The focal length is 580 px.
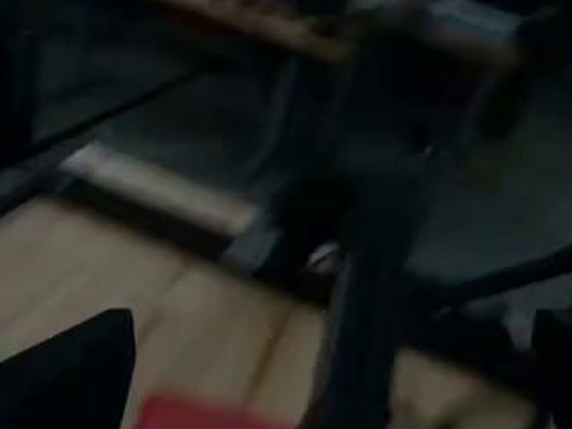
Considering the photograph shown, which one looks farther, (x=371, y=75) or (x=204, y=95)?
(x=204, y=95)

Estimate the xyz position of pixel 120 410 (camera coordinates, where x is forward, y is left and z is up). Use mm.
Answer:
(98, 29, -34)

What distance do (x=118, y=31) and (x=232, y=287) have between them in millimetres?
4089

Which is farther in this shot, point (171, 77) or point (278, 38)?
point (171, 77)

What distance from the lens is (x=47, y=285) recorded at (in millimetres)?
667

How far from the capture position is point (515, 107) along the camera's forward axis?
405.6 cm

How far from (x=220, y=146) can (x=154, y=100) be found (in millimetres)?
620

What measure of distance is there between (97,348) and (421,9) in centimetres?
271.6

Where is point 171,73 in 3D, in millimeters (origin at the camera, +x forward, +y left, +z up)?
(3964, 777, 956)

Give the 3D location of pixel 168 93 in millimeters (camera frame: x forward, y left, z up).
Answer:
(3637, 736, 755)

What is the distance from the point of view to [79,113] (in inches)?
119.93

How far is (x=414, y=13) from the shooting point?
2550 millimetres

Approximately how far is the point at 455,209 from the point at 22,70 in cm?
239.1

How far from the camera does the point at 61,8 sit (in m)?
3.89

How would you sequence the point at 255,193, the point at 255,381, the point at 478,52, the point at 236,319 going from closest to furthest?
the point at 255,381 → the point at 236,319 → the point at 478,52 → the point at 255,193

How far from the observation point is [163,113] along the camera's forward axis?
3356 mm

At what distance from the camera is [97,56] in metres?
3.82

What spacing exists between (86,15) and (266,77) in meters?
1.10

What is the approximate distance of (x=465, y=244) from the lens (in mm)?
3061

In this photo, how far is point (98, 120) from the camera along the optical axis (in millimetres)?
3033

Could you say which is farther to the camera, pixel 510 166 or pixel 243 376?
pixel 510 166

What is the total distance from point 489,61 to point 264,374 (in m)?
2.31

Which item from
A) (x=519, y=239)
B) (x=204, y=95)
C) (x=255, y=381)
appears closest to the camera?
(x=255, y=381)
